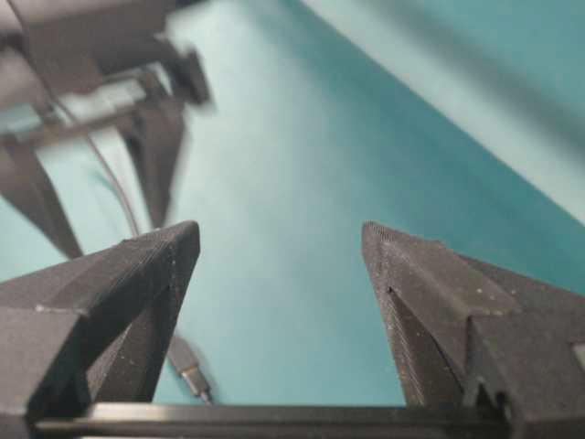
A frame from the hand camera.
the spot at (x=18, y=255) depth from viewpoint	50.2cm
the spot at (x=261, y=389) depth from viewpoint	42.0cm
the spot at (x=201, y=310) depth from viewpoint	45.8cm
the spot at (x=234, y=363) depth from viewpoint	43.3cm
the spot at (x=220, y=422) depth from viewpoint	6.8cm
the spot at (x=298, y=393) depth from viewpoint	41.6cm
